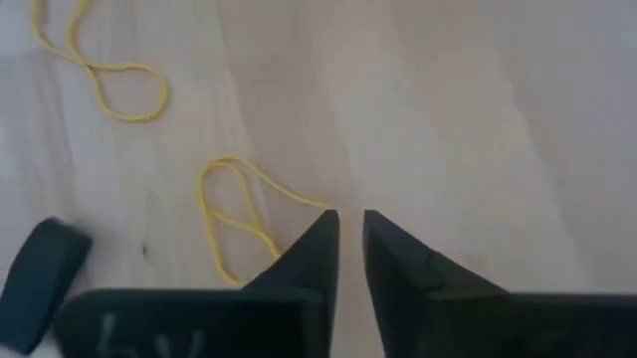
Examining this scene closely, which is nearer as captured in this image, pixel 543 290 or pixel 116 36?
pixel 543 290

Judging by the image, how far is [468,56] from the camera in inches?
6.88

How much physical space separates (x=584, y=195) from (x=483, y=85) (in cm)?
7.5

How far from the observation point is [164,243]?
16.1 centimetres

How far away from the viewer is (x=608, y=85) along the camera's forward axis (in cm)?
17.0

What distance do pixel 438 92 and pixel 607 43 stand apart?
0.098 metres

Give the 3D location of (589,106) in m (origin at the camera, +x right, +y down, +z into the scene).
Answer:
(0.144, -0.038, 0.168)

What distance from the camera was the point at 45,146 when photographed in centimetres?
17.2

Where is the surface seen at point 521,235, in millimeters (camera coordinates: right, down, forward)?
(101, 28, 158)

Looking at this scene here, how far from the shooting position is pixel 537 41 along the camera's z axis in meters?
0.175

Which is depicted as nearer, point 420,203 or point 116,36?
point 420,203

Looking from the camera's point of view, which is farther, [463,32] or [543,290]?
[463,32]

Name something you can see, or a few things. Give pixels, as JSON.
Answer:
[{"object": "thin yellow rubber band", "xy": [236, 207]}]

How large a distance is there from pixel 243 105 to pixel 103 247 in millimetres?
101

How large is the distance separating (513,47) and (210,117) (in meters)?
0.169

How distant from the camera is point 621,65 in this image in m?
0.172

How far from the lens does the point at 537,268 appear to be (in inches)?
6.10

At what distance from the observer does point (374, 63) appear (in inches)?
6.90
